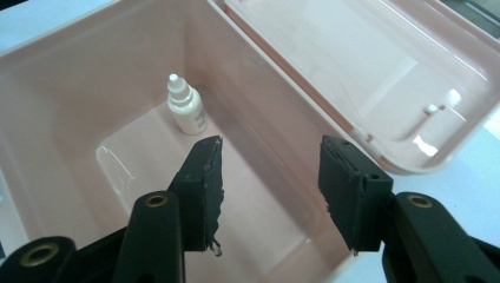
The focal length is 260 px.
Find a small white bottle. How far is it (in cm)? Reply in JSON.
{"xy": [184, 99], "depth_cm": 22.1}
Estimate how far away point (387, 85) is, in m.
0.193
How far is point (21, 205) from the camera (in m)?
0.133
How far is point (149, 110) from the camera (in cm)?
28.2
